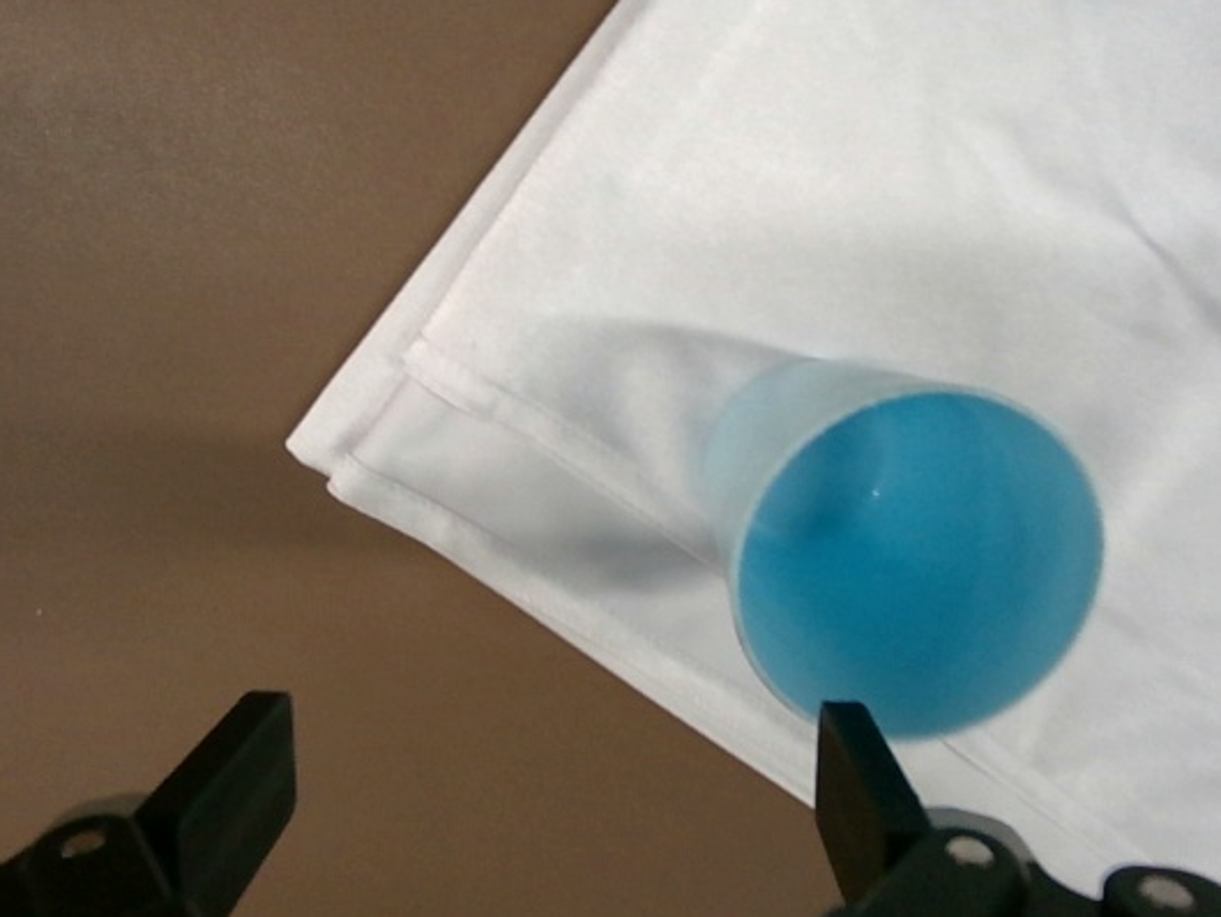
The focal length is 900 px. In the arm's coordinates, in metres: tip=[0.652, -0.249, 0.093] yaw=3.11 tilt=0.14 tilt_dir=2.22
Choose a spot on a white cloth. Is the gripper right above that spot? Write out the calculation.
White cloth: pixel (982, 116)
Where the gripper would land: (549, 562)
Error right in the image ≈ 0.121 m
Error up in the image ≈ 0.121 m
Image right, in the arm's axes = (cos(yaw), sin(yaw)) = (cos(3.11), sin(3.11)) = (-1.000, 0.032)
Image up, in the arm's axes = (-sin(yaw), cos(yaw)) = (-0.032, -1.000)
Move = error right · image right + error up · image up = 0.121 · (-1.000, 0.032) + 0.121 · (-0.032, -1.000) = (-0.125, -0.117) m
New position = tip + move = (0.652, -0.249) + (-0.125, -0.117) = (0.527, -0.366) m
Length of the move = √((-0.125)² + (-0.117)²) = 0.171 m
Lined up (within 0.02 m)? 0.171 ≥ 0.02, so no
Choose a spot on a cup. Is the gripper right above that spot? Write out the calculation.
Cup: pixel (911, 526)
Where the gripper would land: (549, 562)
Error right in the image ≈ 0.098 m
Error up in the image ≈ 0.013 m
Image right, in the arm's axes = (cos(yaw), sin(yaw)) = (cos(3.11), sin(3.11)) = (-1.000, 0.032)
Image up, in the arm's axes = (-sin(yaw), cos(yaw)) = (-0.032, -1.000)
Move = error right · image right + error up · image up = 0.098 · (-1.000, 0.032) + 0.013 · (-0.032, -1.000) = (-0.098, -0.010) m
New position = tip + move = (0.652, -0.249) + (-0.098, -0.010) = (0.554, -0.259) m
Length of the move = √((-0.098)² + (-0.010)²) = 0.099 m
Lined up (within 0.02 m)? 0.099 ≥ 0.02, so no
